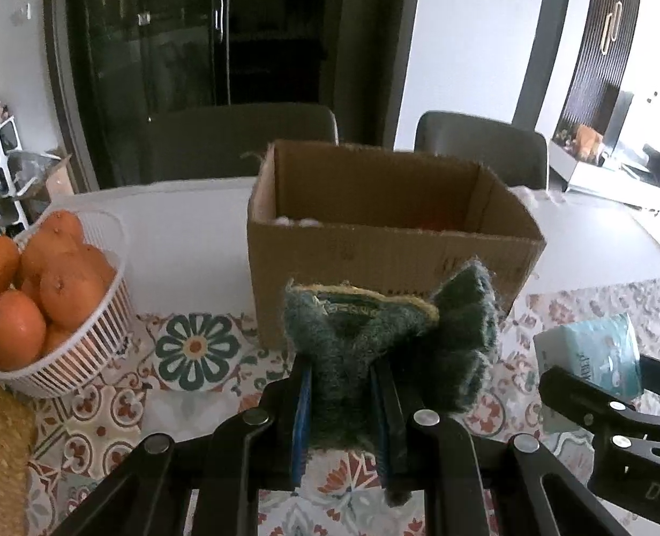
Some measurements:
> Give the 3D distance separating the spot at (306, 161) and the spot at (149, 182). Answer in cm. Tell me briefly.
38.1 centimeters
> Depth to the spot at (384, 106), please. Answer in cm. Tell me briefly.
130.7 centimeters from the camera.
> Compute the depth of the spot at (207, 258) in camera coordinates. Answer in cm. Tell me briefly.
40.8 centimeters.
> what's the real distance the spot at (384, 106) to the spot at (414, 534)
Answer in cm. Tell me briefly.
Somewhere around 145.6 centimeters.
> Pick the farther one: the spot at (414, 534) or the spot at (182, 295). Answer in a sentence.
My answer is the spot at (182, 295).
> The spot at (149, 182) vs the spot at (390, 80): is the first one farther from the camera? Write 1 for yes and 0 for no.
0
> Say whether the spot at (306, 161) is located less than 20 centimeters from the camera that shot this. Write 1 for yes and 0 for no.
0
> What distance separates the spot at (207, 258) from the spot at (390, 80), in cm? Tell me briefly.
Around 118.9 centimeters, point to point.
